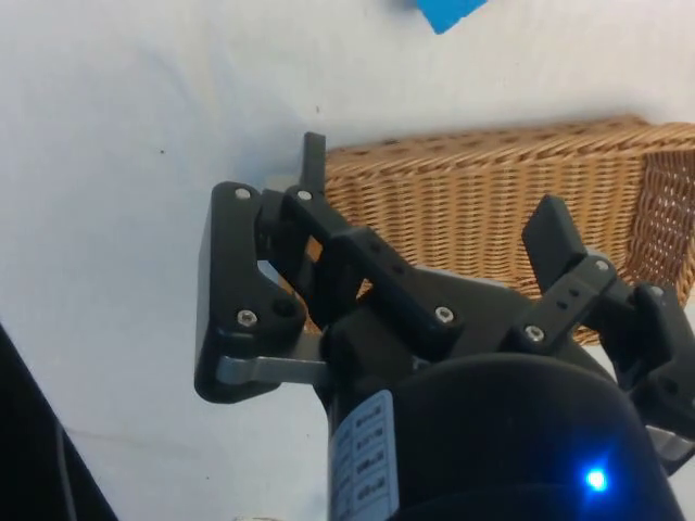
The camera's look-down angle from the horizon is 50°.
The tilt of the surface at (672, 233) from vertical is 19°.
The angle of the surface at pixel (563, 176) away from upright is 89°.
